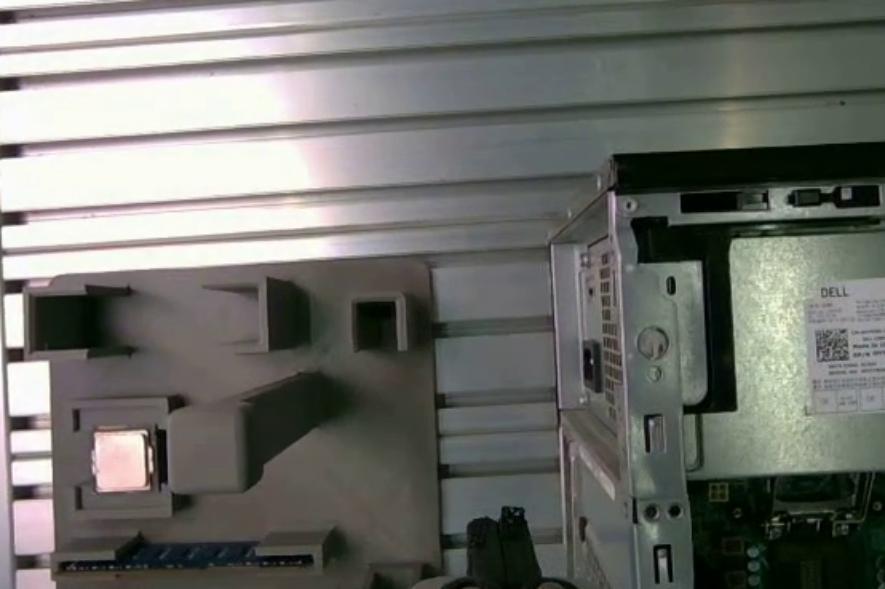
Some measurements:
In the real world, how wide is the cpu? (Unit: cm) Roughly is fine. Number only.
3
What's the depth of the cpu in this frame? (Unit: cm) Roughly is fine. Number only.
34
